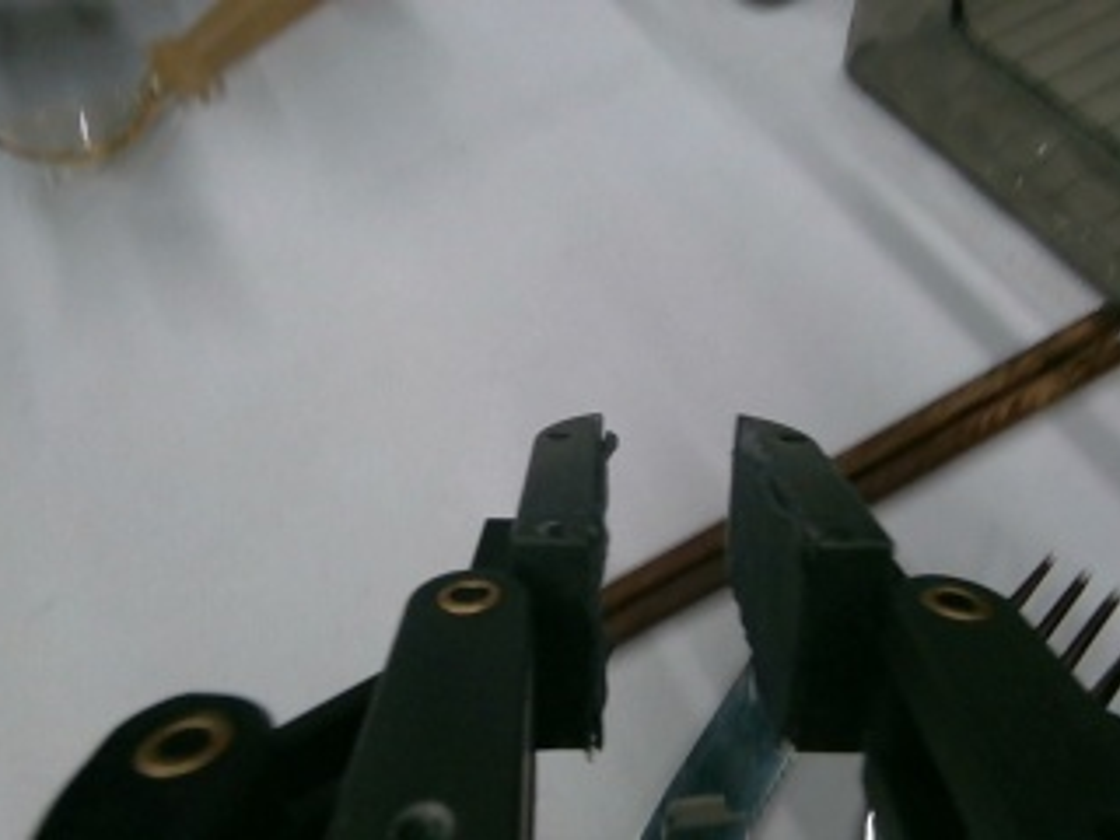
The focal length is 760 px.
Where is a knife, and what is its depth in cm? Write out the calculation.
Position in the image: (715, 775)
Opposite edges: (693, 752), (767, 799)
Size in pixels = sqrt((767 - 693)^2 + (799 - 752)^2) = 88 px
Actual size ≈ 1.4 cm
Distance = focal length * actual size / size in pixels = 760 * 1.4 / 88 = 12.1 cm
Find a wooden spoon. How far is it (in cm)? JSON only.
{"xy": [152, 85], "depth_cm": 23.2}
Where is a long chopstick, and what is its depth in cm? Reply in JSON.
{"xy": [904, 442], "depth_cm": 15.1}
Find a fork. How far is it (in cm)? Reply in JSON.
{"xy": [1083, 635], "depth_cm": 13.5}
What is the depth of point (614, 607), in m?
0.145
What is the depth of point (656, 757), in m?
0.135
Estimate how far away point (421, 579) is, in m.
0.156
